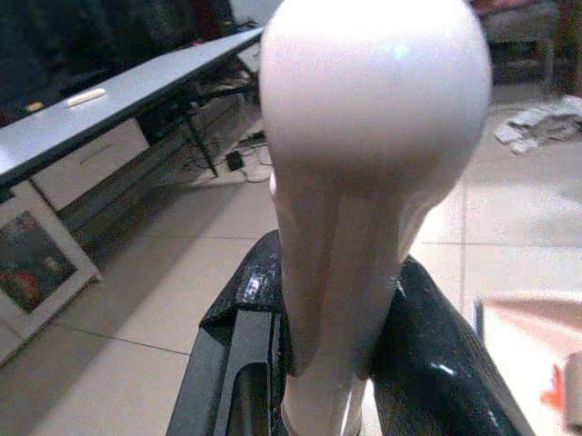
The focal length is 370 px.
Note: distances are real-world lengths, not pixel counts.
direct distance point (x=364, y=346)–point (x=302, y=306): 15 millimetres
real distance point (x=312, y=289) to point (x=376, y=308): 11 millimetres
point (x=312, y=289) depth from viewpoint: 59 millimetres
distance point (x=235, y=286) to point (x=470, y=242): 1102 millimetres
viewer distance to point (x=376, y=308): 61 millimetres
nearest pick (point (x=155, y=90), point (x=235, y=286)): point (x=235, y=286)
